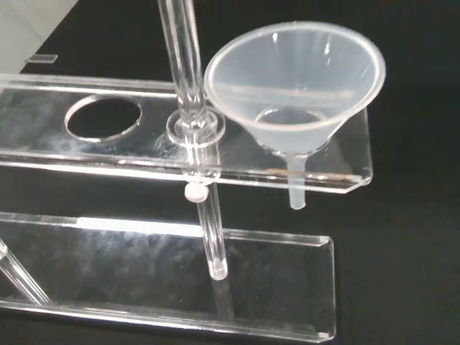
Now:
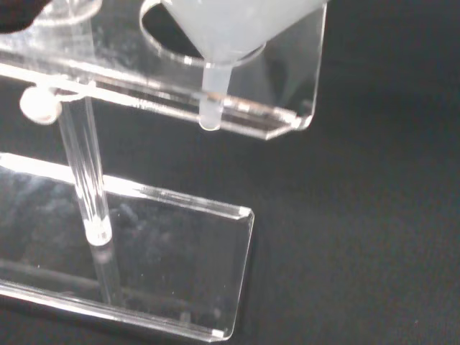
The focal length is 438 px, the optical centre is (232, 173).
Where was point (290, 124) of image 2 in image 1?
[358, 183]
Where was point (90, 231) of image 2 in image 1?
[213, 269]
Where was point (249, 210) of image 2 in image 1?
[327, 238]
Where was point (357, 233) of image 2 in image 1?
[421, 243]
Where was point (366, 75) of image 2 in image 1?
[405, 107]
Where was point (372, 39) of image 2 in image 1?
[405, 75]
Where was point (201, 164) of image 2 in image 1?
[282, 206]
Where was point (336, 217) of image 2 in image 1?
[400, 233]
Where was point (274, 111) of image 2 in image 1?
[346, 177]
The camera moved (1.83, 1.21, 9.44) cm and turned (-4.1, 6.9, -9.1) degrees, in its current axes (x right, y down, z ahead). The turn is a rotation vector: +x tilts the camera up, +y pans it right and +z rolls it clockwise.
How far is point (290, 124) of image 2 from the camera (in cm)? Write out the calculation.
Match in image 1: (358, 183)
Lens distortion: small
With the camera's turn undone = (358, 183) rotated by (4.1, -6.9, 9.1) degrees = (302, 167)
Shift in y = 167 - 124 = 43 px
Pixels from centre = 167 - 173 = -6 px
Depth = (focal length * move down - pixels from centre * move ahead) / shift = (438 * 1.21 - (-6) * 9.44) / 43 = (529.98 - (-56.64)) / 43 = 586.62 / 43 = 13.6 cm
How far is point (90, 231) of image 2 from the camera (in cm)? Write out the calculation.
Match in image 1: (213, 269)
Lens distortion: small
With the camera's turn undone = (213, 269) rotated by (4.1, -6.9, 9.1) degrees = (148, 229)
Shift in x = 148 - 90 = 58 px
Pixels from centre = 148 - 232 = -84 px
Depth = (focal length * move right - pixels from centre * move ahead) / shift = (438 * 1.83 - (-84) * 9.44) / 58 = (801.54 - (-792.96)) / 58 = 1594.5 / 58 = 27.5 cm
